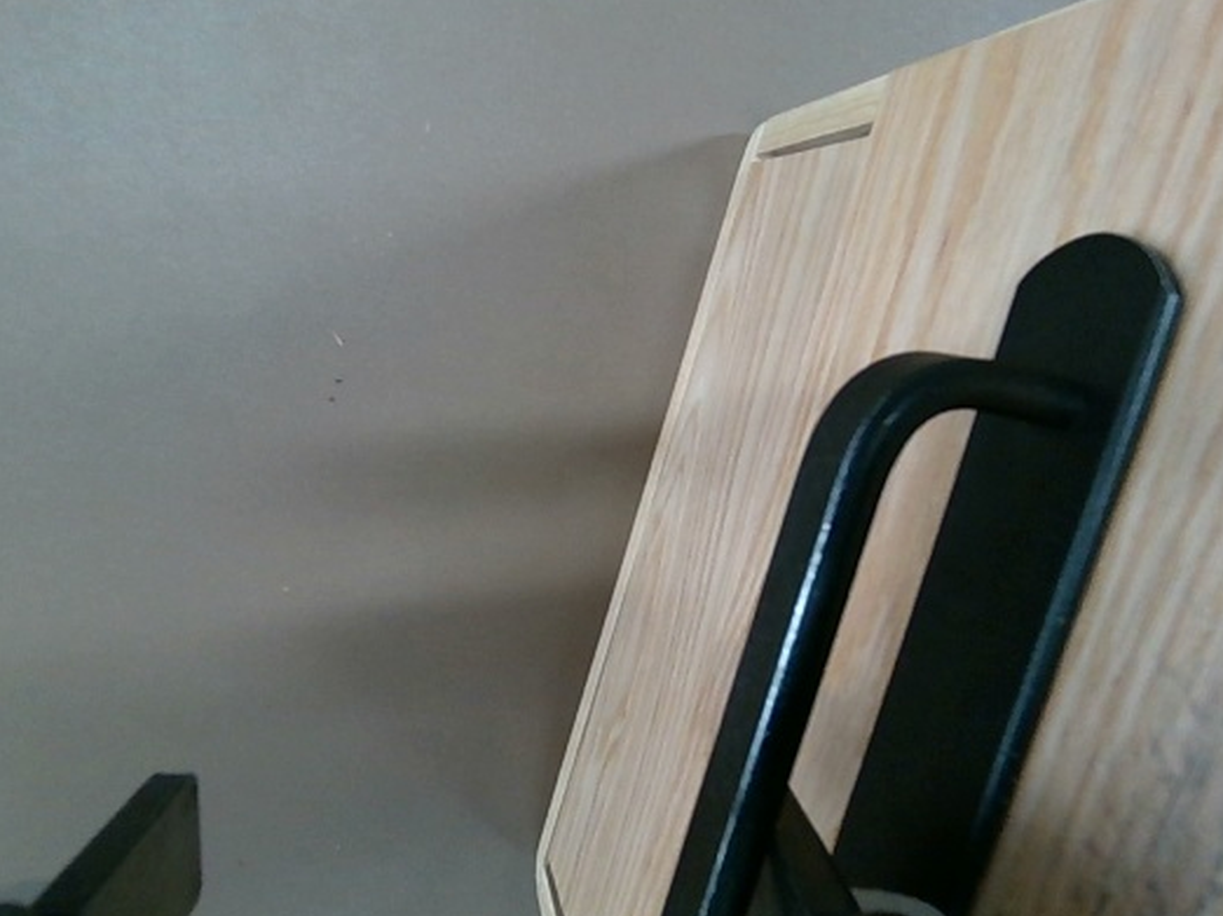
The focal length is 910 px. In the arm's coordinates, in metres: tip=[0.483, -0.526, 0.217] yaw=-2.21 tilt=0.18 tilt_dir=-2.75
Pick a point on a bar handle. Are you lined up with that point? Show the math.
Bar handle: pixel (800, 654)
Going straight down, the gripper lands at: (412, 451)
Error right in the picture ~ 0.042 m
Error up in the picture ~ 0.035 m (as if seen from straight overhead; perspective puts the point's pixel below the landing spot)
Picture right, in the arm's axes = (cos(yaw), sin(yaw)) = (cos(-2.21), sin(-2.21)) = (-0.597, -0.803)
Picture up, in the arm's axes = (-sin(yaw), cos(yaw)) = (0.803, -0.597)
Move = error right * picture right + error up * picture up = 0.042 * (-0.597, -0.803) + 0.035 * (0.803, -0.597) = (0.003, -0.055) m
Target = tip + move = (0.483, -0.526) + (0.003, -0.055) = (0.486, -0.581) m
Distance to move = sqrt(0.003**2 + (-0.055)**2) = 0.055 m
Lined up (within 0.02 m)? 0.055 >= 0.02, so no
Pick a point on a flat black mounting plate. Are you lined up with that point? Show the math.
Flat black mounting plate: pixel (1025, 582)
Going straight down, the gripper lands at: (412, 451)
Error right in the picture ~ 0.086 m
Error up in the picture ~ 0.037 m (as if seen from straight overhead; perspective puts the point's pixel below the landing spot)
Picture right, in the arm's axes = (cos(yaw), sin(yaw)) = (cos(-2.21), sin(-2.21)) = (-0.597, -0.803)
Picture up, in the arm's axes = (-sin(yaw), cos(yaw)) = (0.803, -0.597)
Move = error right * picture right + error up * picture up = 0.086 * (-0.597, -0.803) + 0.037 * (0.803, -0.597) = (-0.022, -0.091) m
Target = tip + move = (0.483, -0.526) + (-0.022, -0.091) = (0.461, -0.617) m
Distance to move = sqrt((-0.022)**2 + (-0.091)**2) = 0.094 m
Lined up (within 0.02 m)? 0.094 >= 0.02, so no
